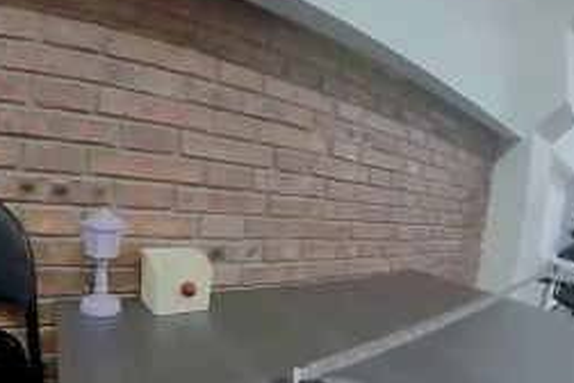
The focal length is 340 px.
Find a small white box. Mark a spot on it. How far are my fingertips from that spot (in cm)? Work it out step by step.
Where the fingertips would meet: at (316, 364), depth ≈ 11.0 cm
Small white box: at (174, 276), depth ≈ 61.9 cm
Ahead = object depth − fingertip depth = 61.9 − 11.0 = 50.9 cm
Right of the fingertips ≈ -23.2 cm
Down from the fingertips ≈ 7.9 cm
Straight-line distance = √(ahead² + right² + down²) = √(50.9² + (-23.2)² + 7.9²) = 56.5 cm
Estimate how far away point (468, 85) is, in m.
1.169
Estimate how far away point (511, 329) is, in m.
0.728
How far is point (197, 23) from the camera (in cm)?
69.4
